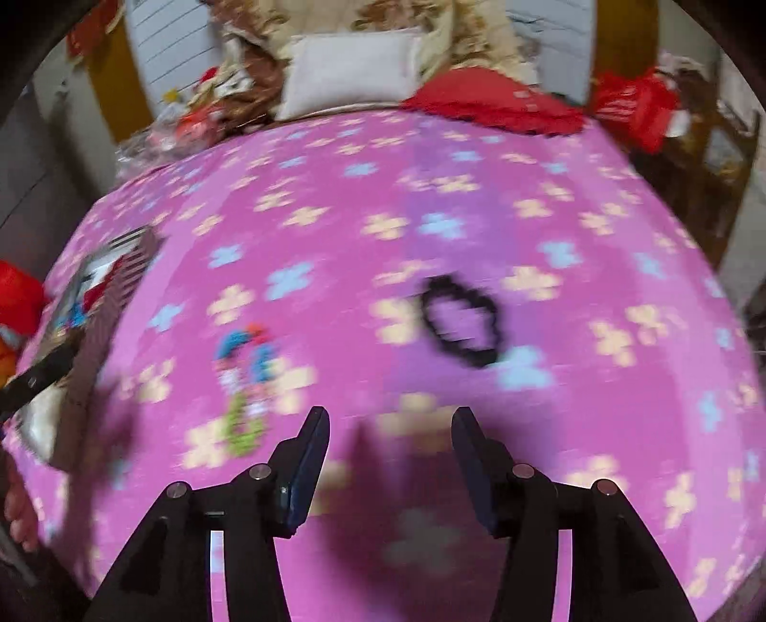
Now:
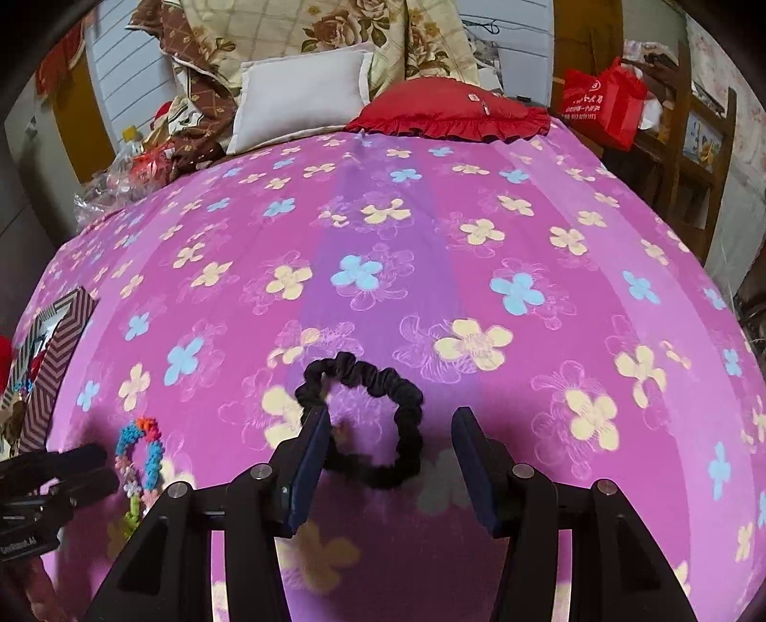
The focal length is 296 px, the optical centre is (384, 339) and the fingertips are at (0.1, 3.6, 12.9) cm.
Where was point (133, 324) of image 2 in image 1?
[218, 255]
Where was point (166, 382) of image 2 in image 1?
[271, 298]
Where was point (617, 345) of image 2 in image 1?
[629, 301]
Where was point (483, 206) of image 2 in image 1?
[532, 189]
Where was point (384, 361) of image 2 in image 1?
[475, 284]
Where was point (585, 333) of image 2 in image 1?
[606, 289]
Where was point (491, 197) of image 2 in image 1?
[537, 183]
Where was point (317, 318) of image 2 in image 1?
[414, 253]
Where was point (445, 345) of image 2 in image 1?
[511, 281]
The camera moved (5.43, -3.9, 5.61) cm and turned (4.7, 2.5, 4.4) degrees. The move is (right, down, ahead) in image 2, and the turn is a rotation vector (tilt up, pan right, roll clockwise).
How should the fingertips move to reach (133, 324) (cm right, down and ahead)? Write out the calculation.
Match in image 1: (218, 255)
Lens distortion: too large to triangulate
Depth ≈ 21.1 cm
Right of the camera ≈ -24.6 cm
Down from the camera ≈ -1.5 cm
From the fingertips = (right, down, depth) - fingertips = (-24.6, -1.5, 21.1) - (0.1, 3.6, 12.9) = (-24.7, -5.1, 8.2) cm
If I closed now, would that point be between the fingertips? no
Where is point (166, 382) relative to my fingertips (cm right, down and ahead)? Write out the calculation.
Match in image 1: (271, 298)
Lens distortion: too large to triangulate
Depth ≈ 16.8 cm
Right of the camera ≈ -15.7 cm
Down from the camera ≈ 3.1 cm
From the fingertips = (right, down, depth) - fingertips = (-15.7, 3.1, 16.8) - (0.1, 3.6, 12.9) = (-15.8, -0.5, 3.9) cm
If I closed now, would that point be between the fingertips? no
